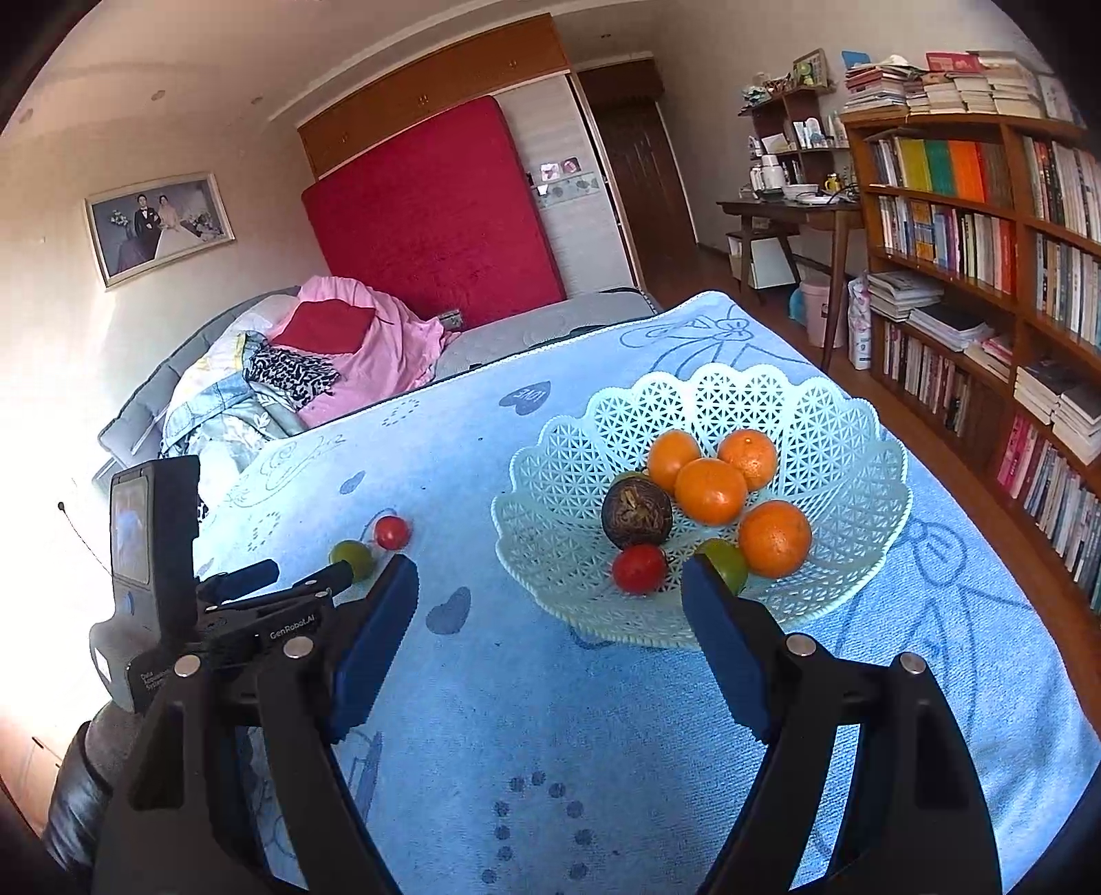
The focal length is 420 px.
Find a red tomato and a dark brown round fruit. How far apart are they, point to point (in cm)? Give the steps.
Red tomato: pixel (640, 570), depth ~ 19.8 cm
Dark brown round fruit: pixel (636, 514), depth ~ 21.4 cm
Difference across the image ~ 2.5 cm
Depth difference = 21.4 - 19.8 = 1.6 cm
Total distance = sqrt(difference across the image**2 + depth difference**2) = sqrt(2.5**2 + 1.6**2) = 3.0 cm
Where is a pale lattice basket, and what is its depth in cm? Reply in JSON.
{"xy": [843, 470], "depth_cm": 19.5}
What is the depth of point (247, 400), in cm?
106.6
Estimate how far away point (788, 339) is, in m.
1.96
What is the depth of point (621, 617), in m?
0.18
